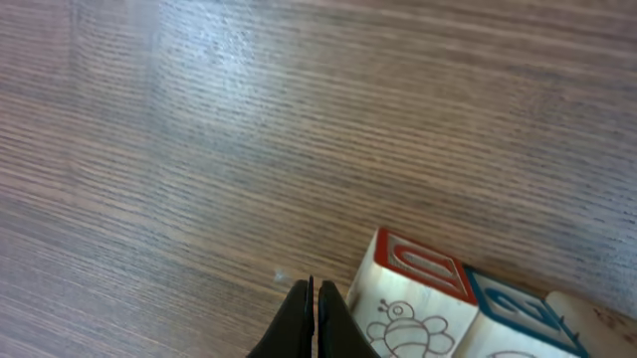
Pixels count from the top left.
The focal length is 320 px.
Point [86, 149] appears at a camera distance of 0.136 metres.
Between point [617, 331] and point [43, 301], the one that lies farther from the camera is point [43, 301].
Looking through the camera, point [535, 160] is about 0.099 metres away.
Measured in 3D, the distance from point [566, 186] to point [624, 271] is 0.033 metres.
Relative to the camera, point [628, 129] sits at a depth of 0.092 metres.
In camera coordinates, point [624, 271] has a depth of 0.100 metres.
